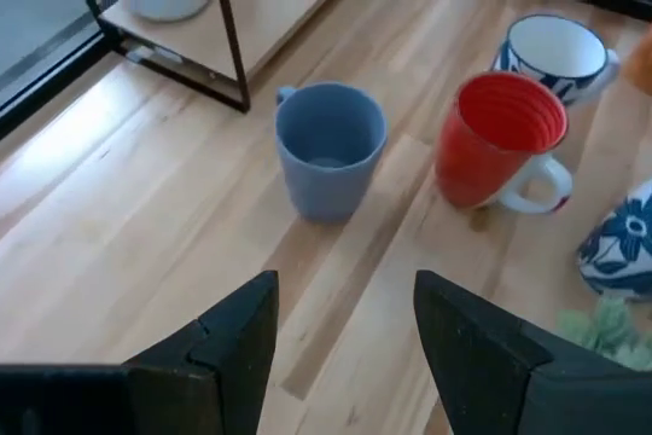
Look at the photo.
If the arm is centered on the red mug at pixel x=505, y=125 and needs to be centered on the pale blue handle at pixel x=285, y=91, does it move left or right in the camera view?
left
After mirroring the image left-to-right, would the red mug at pixel x=505, y=125 sit to the right or left of the blue-grey mug at pixel x=331, y=121?
left
